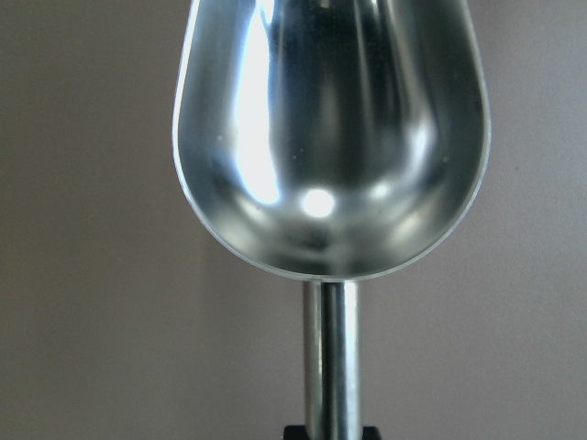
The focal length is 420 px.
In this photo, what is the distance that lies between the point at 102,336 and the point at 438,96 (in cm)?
21.1

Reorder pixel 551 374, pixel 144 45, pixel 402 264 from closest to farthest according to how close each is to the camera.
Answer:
pixel 402 264 → pixel 144 45 → pixel 551 374

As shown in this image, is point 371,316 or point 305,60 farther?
point 371,316

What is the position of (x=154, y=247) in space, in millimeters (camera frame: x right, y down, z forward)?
(-77, 16, 232)

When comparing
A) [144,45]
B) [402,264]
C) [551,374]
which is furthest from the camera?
[551,374]

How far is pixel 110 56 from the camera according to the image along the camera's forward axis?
22.3 centimetres

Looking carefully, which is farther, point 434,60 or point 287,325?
point 287,325

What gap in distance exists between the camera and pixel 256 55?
0.130 metres

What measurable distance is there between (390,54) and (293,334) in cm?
16.2

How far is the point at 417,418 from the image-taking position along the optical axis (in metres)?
0.246

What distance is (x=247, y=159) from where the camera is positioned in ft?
0.430

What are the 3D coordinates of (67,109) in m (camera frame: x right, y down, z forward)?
(-0.121, -0.058, 0.225)

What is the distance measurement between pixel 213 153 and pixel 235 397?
16.5 cm

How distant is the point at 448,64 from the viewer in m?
0.141

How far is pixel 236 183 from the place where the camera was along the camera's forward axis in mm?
130

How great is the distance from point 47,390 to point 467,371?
9.40 inches

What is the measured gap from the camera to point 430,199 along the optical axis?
132mm

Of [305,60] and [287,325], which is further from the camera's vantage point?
[287,325]

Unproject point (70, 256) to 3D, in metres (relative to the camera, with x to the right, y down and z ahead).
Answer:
(-0.122, 0.020, 0.231)

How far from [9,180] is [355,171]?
0.642 ft

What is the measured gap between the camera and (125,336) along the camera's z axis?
23.6cm

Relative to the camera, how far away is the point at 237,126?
0.131m

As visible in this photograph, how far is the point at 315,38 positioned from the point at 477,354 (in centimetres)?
20.2
